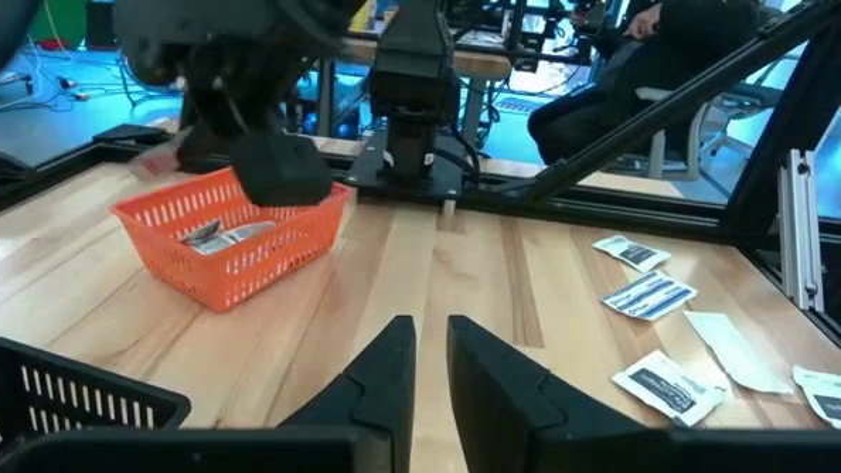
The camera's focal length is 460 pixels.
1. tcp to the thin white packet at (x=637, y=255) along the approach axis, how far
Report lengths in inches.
13.4 inches
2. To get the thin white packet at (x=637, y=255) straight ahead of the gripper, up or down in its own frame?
down
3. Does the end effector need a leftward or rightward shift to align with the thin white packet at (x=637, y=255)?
right
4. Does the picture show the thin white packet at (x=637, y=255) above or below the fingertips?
above
